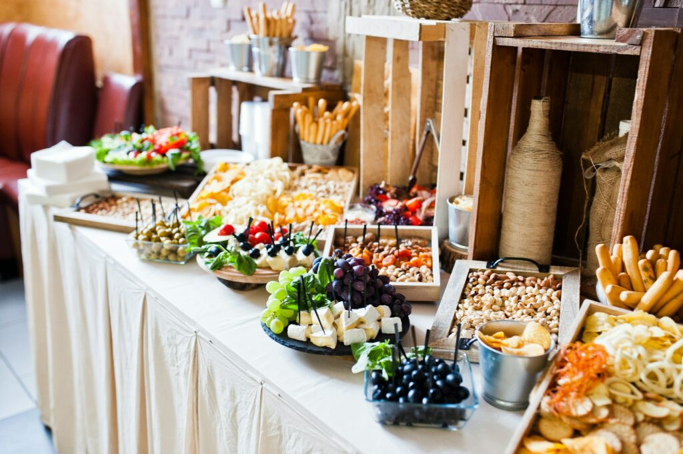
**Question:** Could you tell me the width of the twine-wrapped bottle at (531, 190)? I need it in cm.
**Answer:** 9.3 centimeters

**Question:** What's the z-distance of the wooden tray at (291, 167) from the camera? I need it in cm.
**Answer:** 238.2 centimeters

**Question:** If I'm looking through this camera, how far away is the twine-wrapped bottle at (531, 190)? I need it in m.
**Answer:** 1.698 meters

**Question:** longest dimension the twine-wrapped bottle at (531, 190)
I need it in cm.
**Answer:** 28.4 centimeters

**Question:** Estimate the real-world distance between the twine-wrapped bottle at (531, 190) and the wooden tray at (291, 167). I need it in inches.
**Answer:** 32.6 inches

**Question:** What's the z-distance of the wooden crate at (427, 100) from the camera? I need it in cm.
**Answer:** 214.6 centimeters

